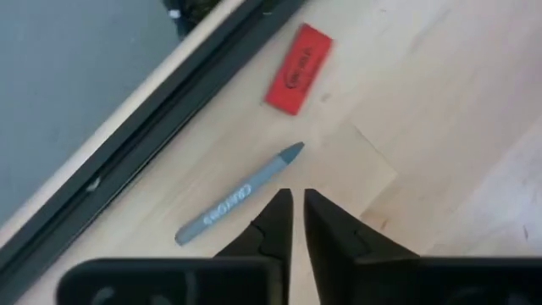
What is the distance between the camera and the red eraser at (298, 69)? 5.9 inches
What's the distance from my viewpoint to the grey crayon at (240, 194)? 6.0 inches
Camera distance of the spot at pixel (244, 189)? 6.0 inches
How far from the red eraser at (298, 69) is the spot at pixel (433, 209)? 4.7 inches
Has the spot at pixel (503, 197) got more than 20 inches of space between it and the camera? nope
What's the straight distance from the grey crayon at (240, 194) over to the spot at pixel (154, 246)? 2.2 inches
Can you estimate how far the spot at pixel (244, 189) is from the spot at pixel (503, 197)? 6.6 inches
